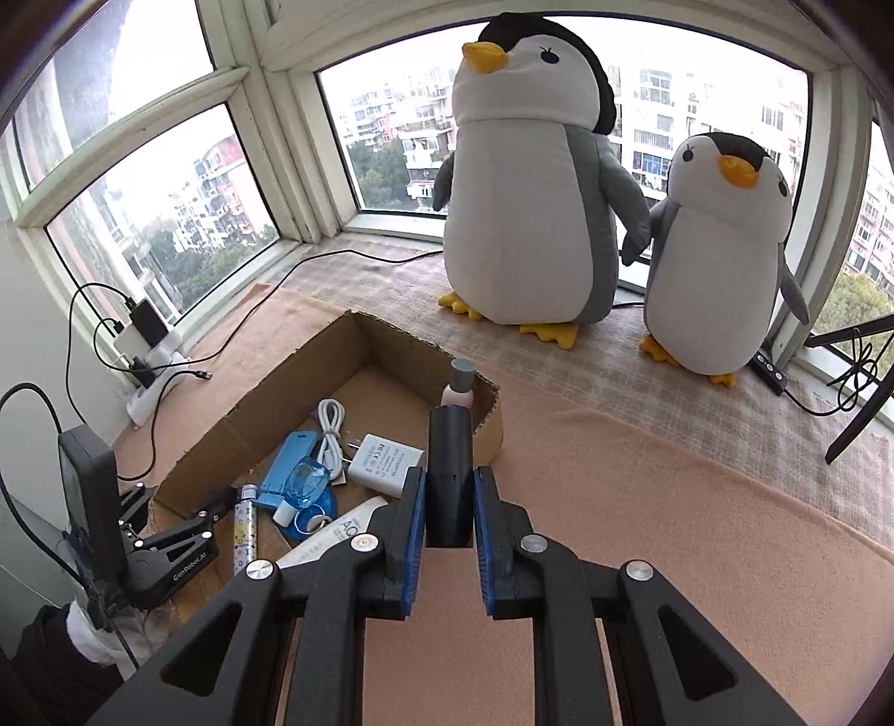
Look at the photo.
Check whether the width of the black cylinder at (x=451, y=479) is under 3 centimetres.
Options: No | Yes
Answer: Yes
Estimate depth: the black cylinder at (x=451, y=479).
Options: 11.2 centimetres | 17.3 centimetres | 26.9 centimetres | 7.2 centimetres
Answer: 11.2 centimetres
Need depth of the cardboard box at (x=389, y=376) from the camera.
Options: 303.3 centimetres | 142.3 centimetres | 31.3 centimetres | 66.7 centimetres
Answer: 31.3 centimetres
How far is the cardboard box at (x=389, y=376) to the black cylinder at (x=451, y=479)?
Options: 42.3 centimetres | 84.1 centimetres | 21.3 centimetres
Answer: 21.3 centimetres
